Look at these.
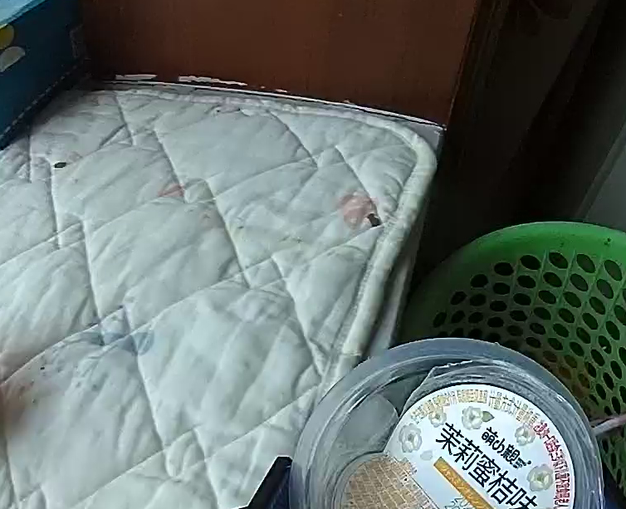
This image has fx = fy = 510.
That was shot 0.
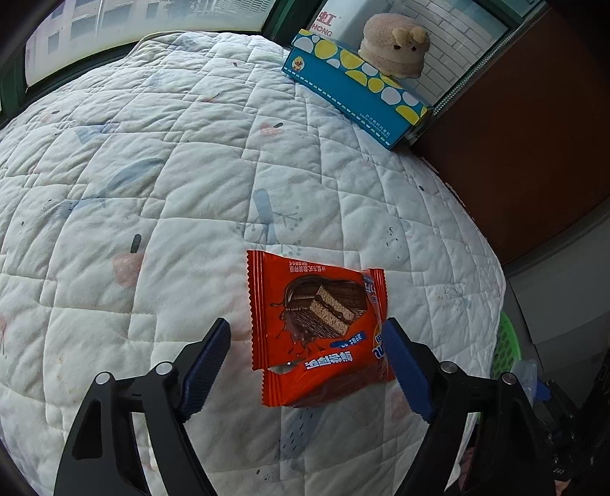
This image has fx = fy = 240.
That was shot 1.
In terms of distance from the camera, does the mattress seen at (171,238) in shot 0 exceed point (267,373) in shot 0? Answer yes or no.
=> Yes
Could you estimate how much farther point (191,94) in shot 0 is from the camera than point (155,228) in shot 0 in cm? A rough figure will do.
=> Approximately 9 centimeters
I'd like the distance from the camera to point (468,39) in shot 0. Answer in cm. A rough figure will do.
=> Approximately 29 centimeters
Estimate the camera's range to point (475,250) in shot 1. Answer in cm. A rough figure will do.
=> Approximately 30 centimeters
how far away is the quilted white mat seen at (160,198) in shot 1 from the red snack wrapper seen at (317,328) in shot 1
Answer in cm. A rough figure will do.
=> Approximately 13 centimeters
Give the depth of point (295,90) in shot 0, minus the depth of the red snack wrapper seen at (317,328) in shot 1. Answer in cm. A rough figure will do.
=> 24 centimeters
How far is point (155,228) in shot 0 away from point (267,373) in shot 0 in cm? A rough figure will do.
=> Approximately 11 centimeters
